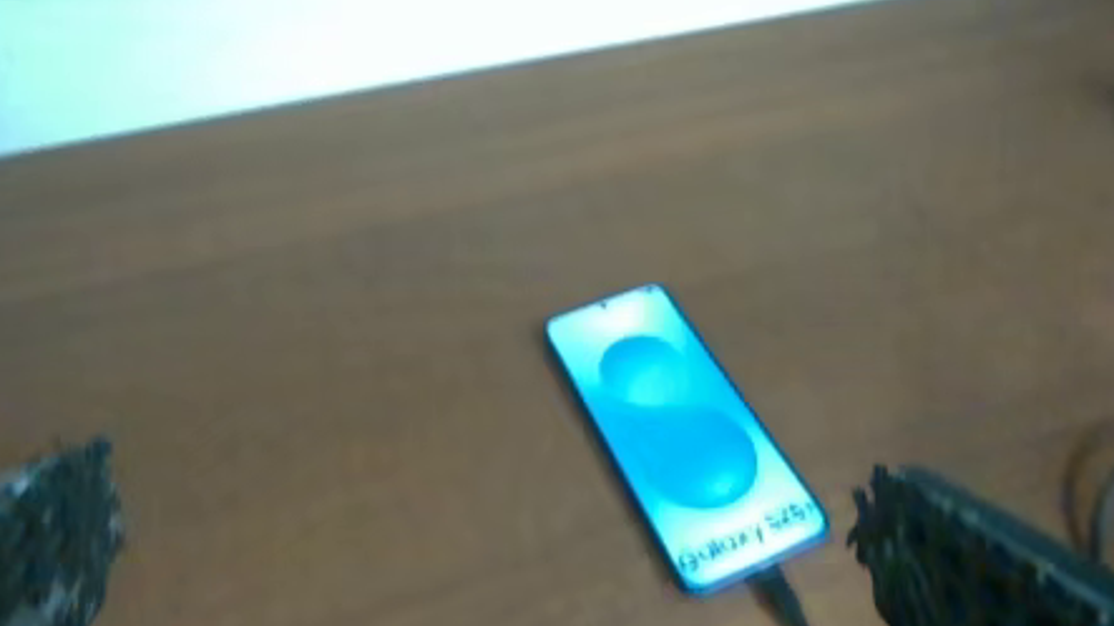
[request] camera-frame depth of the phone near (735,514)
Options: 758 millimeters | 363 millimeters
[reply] 363 millimeters
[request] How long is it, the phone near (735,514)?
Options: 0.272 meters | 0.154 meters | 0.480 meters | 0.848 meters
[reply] 0.154 meters
